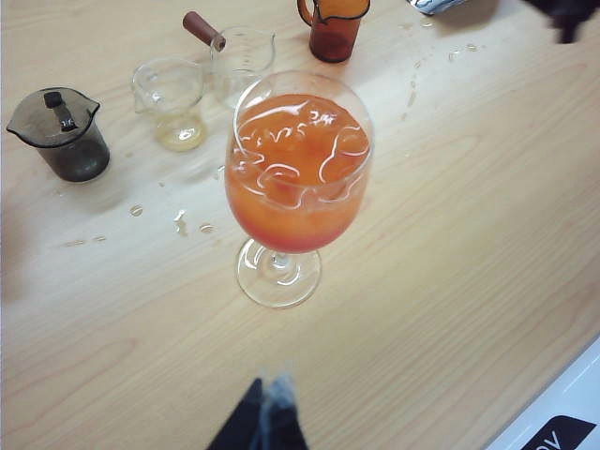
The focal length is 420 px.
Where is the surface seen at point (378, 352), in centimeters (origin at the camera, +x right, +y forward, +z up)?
(5.8, 35.1, -10.4)

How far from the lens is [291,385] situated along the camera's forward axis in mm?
332

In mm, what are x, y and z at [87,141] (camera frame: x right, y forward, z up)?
(-178, 346, 69)

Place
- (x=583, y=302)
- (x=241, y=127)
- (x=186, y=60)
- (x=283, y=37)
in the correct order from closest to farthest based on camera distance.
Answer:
(x=241, y=127)
(x=583, y=302)
(x=186, y=60)
(x=283, y=37)

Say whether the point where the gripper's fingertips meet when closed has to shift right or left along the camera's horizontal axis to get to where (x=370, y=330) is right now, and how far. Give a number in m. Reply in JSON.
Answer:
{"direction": "right", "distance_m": 0.062}

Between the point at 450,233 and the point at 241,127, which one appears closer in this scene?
the point at 241,127

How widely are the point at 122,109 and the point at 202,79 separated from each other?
86 mm

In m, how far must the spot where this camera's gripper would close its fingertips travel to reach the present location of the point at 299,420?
0.252

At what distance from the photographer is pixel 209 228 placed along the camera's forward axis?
0.378m

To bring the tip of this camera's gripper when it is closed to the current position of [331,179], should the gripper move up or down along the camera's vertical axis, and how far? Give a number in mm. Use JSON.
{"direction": "up", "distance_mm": 60}

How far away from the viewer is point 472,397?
34.5cm

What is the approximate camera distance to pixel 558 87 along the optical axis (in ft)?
1.657

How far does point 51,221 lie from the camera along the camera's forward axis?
36.3 centimetres

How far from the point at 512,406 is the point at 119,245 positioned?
1.148 feet

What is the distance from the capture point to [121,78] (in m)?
0.434

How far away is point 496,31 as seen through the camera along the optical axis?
533mm

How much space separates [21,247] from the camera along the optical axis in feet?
1.153

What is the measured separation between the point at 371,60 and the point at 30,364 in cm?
43.7

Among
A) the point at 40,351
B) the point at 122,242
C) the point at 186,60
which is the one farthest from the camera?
the point at 186,60

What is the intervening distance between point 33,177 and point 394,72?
0.379 m

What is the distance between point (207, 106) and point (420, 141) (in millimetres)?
223

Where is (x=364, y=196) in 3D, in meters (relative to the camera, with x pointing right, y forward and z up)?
(0.054, 0.411, 0.029)

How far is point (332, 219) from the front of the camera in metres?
0.203

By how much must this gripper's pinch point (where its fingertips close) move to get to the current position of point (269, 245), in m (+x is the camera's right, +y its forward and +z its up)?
(-0.012, 0.135, 0.028)

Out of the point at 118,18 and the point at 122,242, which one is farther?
the point at 118,18

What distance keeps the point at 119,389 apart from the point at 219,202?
17.1cm
